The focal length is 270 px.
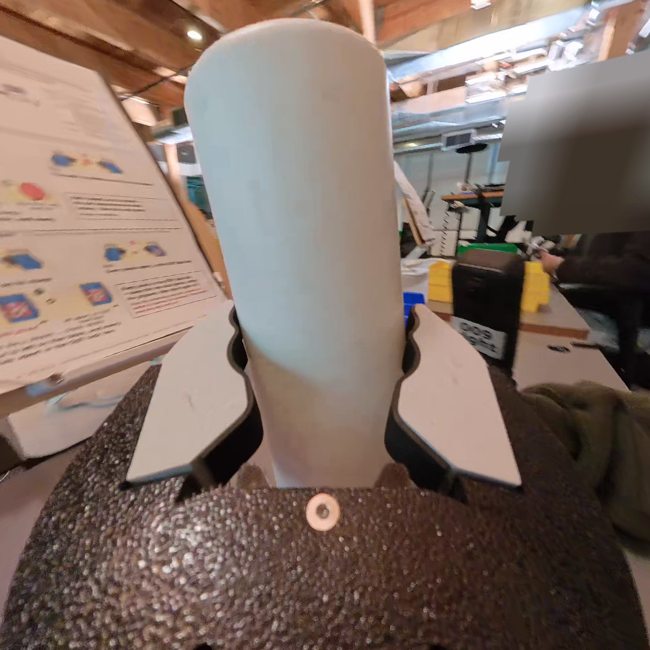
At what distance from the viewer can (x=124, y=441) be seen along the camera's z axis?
0.065 metres

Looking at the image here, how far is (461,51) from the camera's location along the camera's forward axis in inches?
109.52

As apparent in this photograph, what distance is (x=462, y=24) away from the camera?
2642mm

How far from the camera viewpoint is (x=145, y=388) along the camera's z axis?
0.078m

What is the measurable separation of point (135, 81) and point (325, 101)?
21.871 feet

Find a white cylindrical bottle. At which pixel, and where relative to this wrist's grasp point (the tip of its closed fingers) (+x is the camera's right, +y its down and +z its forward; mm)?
(299, 211), offset (-7, -22, -66)

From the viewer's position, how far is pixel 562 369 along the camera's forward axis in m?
0.451

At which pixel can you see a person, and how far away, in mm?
(605, 267), 809 mm

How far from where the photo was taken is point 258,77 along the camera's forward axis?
0.067m

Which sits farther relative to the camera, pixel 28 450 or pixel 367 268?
pixel 28 450

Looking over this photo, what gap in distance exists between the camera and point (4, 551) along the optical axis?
21.4cm

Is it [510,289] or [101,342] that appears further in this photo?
[101,342]

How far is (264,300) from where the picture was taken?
9.0 centimetres

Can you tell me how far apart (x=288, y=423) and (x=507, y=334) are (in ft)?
0.561

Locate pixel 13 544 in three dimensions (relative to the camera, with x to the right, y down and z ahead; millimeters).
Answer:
(-250, 176, 218)

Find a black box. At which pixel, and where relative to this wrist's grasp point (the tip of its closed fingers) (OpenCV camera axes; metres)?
(485, 291), offset (0.110, -0.012, 0.042)

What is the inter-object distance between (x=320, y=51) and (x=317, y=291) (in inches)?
2.34

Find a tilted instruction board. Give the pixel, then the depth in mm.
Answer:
(88, 228), 325 mm

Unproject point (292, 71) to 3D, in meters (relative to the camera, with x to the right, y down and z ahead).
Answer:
(-0.008, -0.062, 0.067)

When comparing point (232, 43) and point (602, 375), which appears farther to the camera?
point (602, 375)
